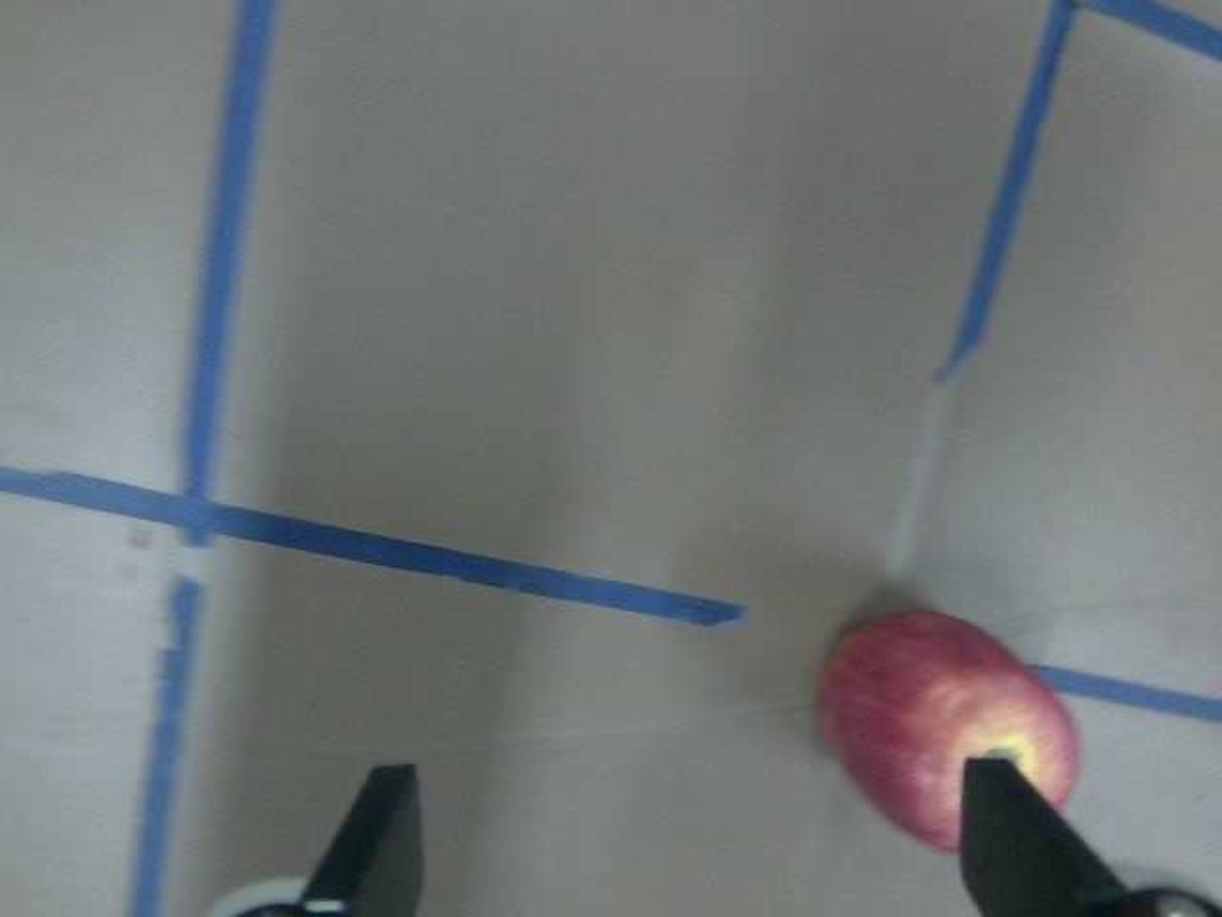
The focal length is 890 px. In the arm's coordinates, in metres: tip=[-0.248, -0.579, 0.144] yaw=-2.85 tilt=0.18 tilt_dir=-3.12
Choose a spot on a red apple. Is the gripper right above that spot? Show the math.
Red apple: at (923, 696)
Going straight down, the gripper lands at: (578, 561)
Gap right in the picture ≈ 0.102 m
Gap up in the picture ≈ -0.037 m
Picture right, in the arm's axes = (cos(yaw), sin(yaw)) = (cos(-2.85), sin(-2.85)) = (-0.958, -0.287)
Picture up, in the arm's axes = (-sin(yaw), cos(yaw)) = (0.287, -0.958)
Move = gap right × picture right + gap up × picture up = 0.102 × (-0.958, -0.287) + (-0.037) × (0.287, -0.958) = (-0.108, 0.006) m
Target = tip + move = (-0.248, -0.579) + (-0.108, 0.006) = (-0.356, -0.573) m
Length of the move = √((-0.108)² + 0.006²) = 0.108 m
Lined up (within 0.02 m)? 0.108 ≥ 0.02, so no
